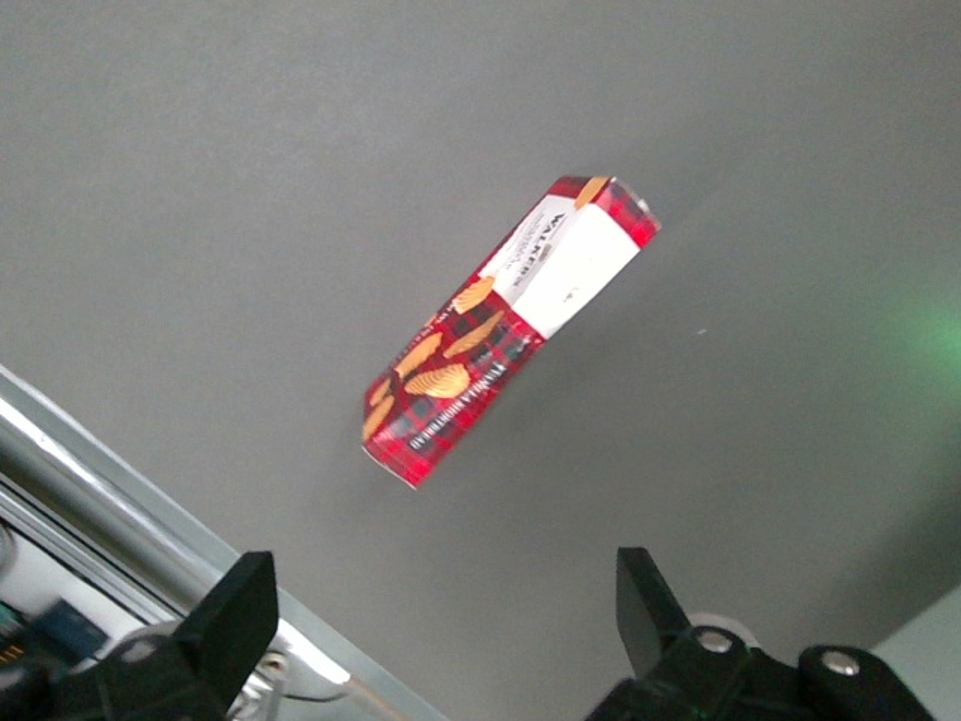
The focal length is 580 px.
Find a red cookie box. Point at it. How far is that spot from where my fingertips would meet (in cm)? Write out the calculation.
Where the fingertips would meet: pixel (441, 555), depth ≈ 16.3 cm
Red cookie box: pixel (502, 328), depth ≈ 33.2 cm
Ahead = object depth - fingertip depth = 33.2 - 16.3 = 16.9 cm
Right of the fingertips ≈ 2.2 cm
Down from the fingertips ≈ -7.5 cm
Distance = √(ahead² + right² + down²) = √(16.9² + 2.2² + (-7.5)²) = 18.6 cm
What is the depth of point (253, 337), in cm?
41.3
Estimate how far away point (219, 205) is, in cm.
38.4
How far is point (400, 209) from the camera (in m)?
0.403
